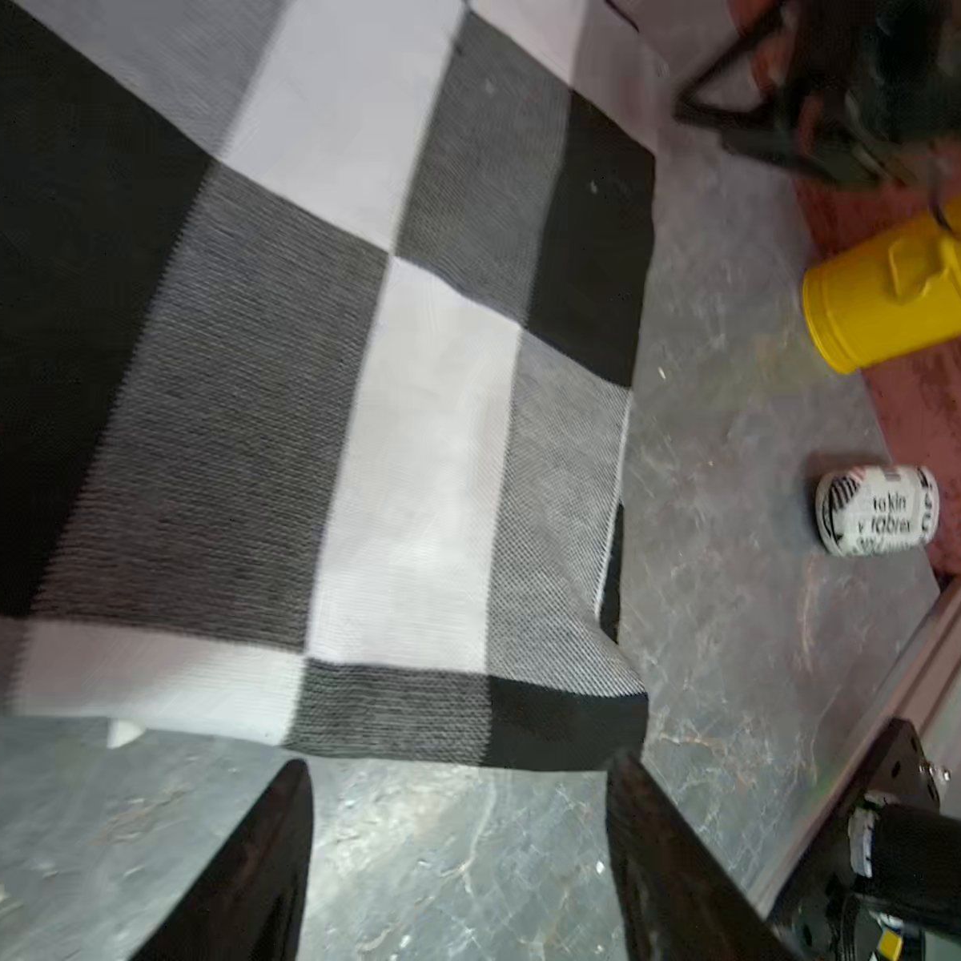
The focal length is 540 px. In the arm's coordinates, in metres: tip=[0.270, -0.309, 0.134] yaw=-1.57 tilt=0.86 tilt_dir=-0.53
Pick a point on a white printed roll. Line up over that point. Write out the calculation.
White printed roll: at (874, 511)
Spot straight below the gripper: (288, 695)
Offset right in the image ≈ 0.397 m
Offset up in the image ≈ 0.096 m
Image right, in the arm's axes = (cos(yaw), sin(yaw)) = (cos(-1.57), sin(-1.57)) = (0.001, -1.000)
Image up, in the arm's axes = (-sin(yaw), cos(yaw)) = (1.000, 0.001)
Move = offset right × image right + offset up × image up = 0.397 × (0.001, -1.000) + 0.096 × (1.000, 0.001) = (0.096, -0.397) m
Goal = tip + move = (0.270, -0.309) + (0.096, -0.397) = (0.366, -0.706) m
Length of the move = √(0.096² + (-0.397)²) = 0.408 m
Lined up already (within 0.02 m)? 0.408 ≥ 0.02, so no
